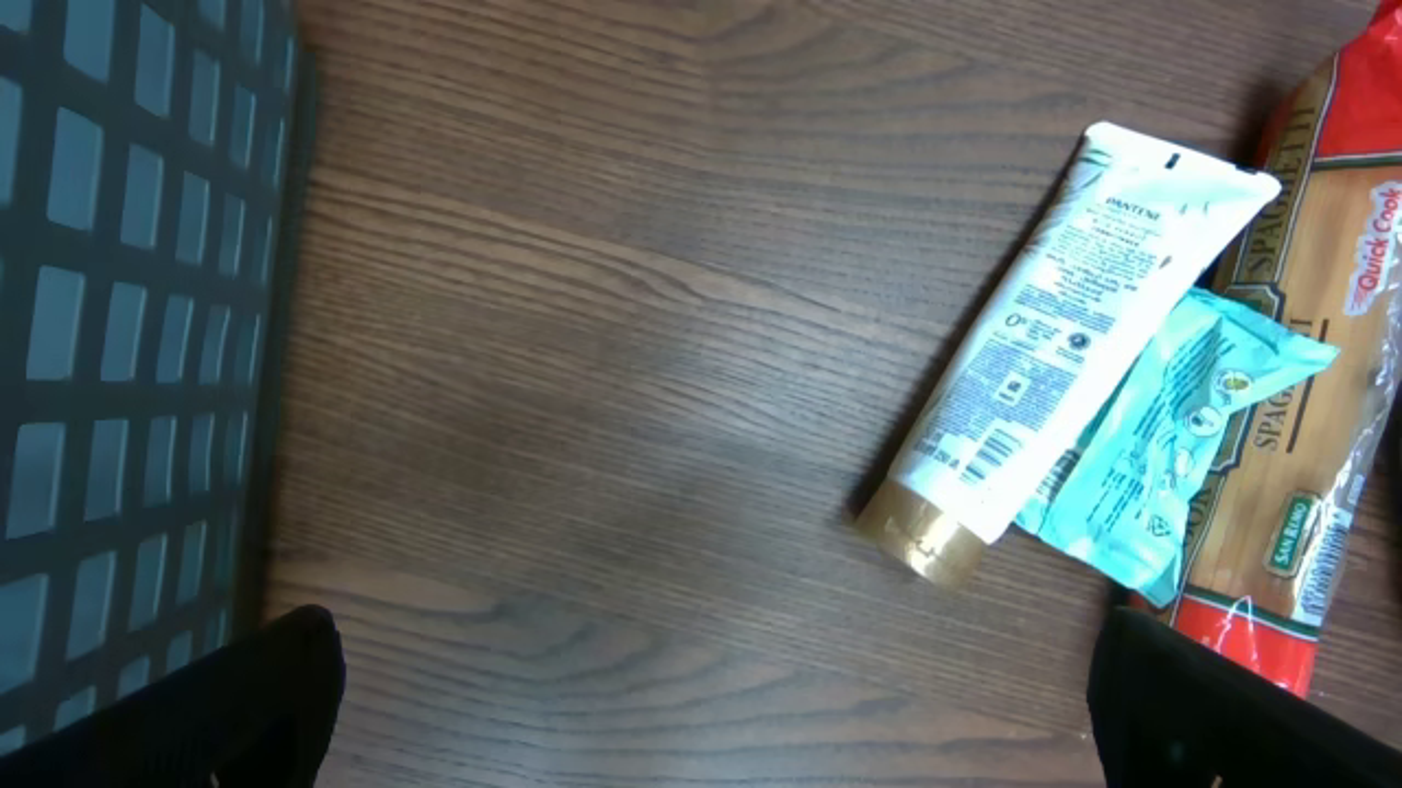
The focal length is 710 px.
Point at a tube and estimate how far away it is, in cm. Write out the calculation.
Pixel: (1155, 204)
Opposite edges: (877, 540), (1191, 149)
Span in pixels = sqrt((1191 - 877)^2 + (540 - 149)^2) = 501 px
Actual span: about 20.9 cm
Distance = focal length * actual span / span in pixels = 710 * 20.9 / 501 = 29.6 cm
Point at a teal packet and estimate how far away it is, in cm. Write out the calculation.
Pixel: (1223, 357)
Opposite edges: (1091, 563), (1257, 314)
Span in pixels = sqrt((1257 - 1091)^2 + (563 - 314)^2) = 299 px
Actual span: about 11.7 cm
Distance = focal length * actual span / span in pixels = 710 * 11.7 / 299 = 27.8 cm
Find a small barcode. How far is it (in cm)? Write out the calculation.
Pixel: (1000, 445)
Opposite edges: (963, 481), (1008, 436)
Span in pixels = sqrt((1008 - 963)^2 + (481 - 436)^2) = 64 px
Actual span: about 2.5 cm
Distance = focal length * actual span / span in pixels = 710 * 2.5 / 64 = 27.7 cm
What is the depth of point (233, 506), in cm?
27.3
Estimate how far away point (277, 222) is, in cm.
27.7
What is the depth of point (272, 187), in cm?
26.6
